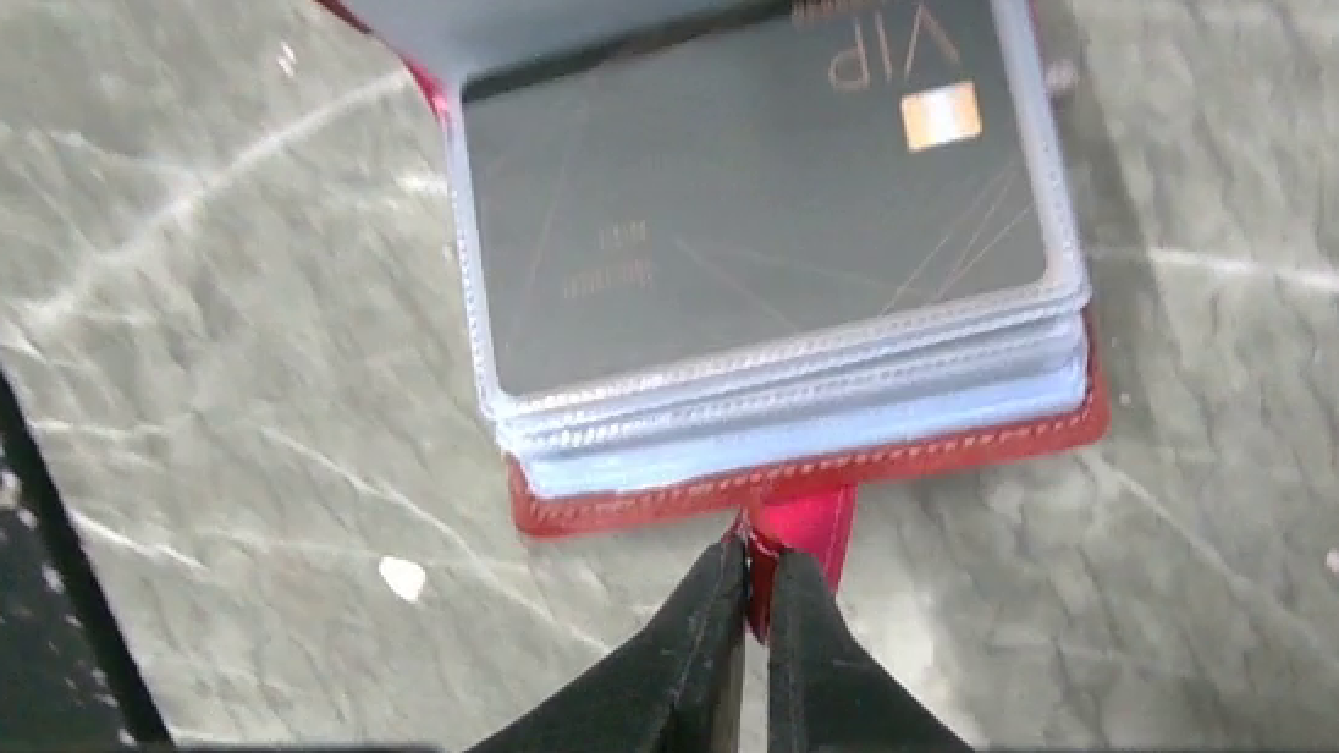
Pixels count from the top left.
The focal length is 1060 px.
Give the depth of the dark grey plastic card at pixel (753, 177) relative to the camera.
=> approximately 16.2 centimeters
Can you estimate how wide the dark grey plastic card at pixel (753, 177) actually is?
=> approximately 5.3 centimeters
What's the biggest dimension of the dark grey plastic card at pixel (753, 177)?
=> approximately 8.7 centimeters
